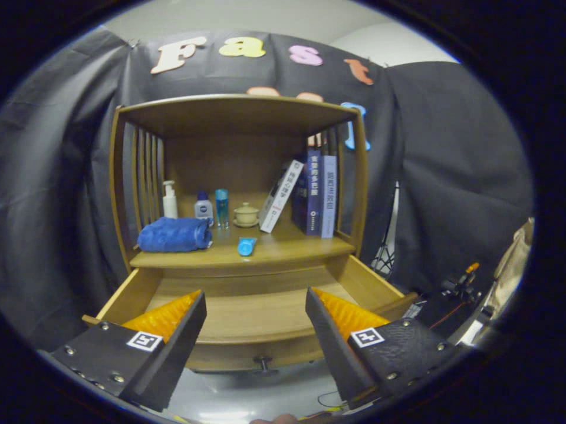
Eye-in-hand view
Q1. For this image, is the drawer at x=253, y=305 less than 22 centimeters away from the camera?
1) No
2) Yes
A1. 1

Q2. How far away does the cabinet at x=234, y=176 sit from the point where this was shot?
1) 110.6 centimeters
2) 190.5 centimeters
3) 64.2 centimeters
4) 37.3 centimeters
A2. 3

Q3. Given 30 centimeters, is the pump bottle at x=170, y=199 nearer the camera than that?
1) Yes
2) No
A3. 2

Q4. Tell which is farther away: the rolled blue towel at x=174, y=234 or the little lidded pot at x=246, y=215.
1) the rolled blue towel
2) the little lidded pot
A4. 2

Q5. Which object, the counter at x=281, y=249 or pixel x=276, y=207, has more distance to the camera?
1) pixel x=276, y=207
2) the counter at x=281, y=249
A5. 1

Q6. Is pixel x=230, y=244 further away from the camera than pixel x=164, y=163?
1) No
2) Yes
A6. 1

